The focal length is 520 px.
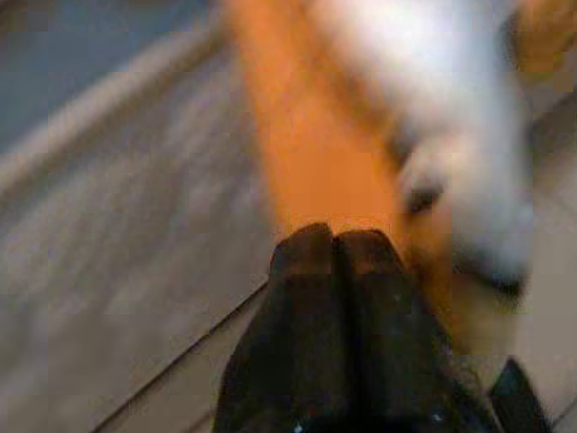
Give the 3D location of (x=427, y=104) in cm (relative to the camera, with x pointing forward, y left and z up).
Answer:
(8.9, -2.5, 2.0)

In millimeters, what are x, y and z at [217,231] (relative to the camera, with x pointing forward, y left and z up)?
(229, 32, -7)

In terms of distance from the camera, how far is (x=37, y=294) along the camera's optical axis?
17.4cm

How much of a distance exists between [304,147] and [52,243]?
0.097 metres

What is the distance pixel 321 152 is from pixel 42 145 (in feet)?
0.250

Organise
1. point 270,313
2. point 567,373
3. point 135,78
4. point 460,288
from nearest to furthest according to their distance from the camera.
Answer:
1. point 270,313
2. point 460,288
3. point 135,78
4. point 567,373

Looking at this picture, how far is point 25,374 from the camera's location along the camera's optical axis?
212 mm

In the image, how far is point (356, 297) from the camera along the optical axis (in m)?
0.070

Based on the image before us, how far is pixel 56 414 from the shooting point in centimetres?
26.5

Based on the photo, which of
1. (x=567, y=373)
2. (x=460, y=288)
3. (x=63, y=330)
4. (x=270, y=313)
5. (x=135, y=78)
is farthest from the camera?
(x=567, y=373)

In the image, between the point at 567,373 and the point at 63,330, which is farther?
the point at 567,373

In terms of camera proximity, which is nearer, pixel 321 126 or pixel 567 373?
pixel 321 126

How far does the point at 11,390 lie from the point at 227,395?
0.192 metres

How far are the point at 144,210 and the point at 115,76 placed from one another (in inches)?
2.49

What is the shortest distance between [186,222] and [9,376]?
0.308 feet

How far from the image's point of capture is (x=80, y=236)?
16.7 cm

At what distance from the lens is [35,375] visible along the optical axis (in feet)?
0.719

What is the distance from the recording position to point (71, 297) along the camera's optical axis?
7.52 inches

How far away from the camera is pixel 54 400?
0.824ft

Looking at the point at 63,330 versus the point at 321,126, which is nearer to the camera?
the point at 321,126

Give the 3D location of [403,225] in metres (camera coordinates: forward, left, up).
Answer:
(0.094, -0.021, -0.002)

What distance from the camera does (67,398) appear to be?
0.261 meters
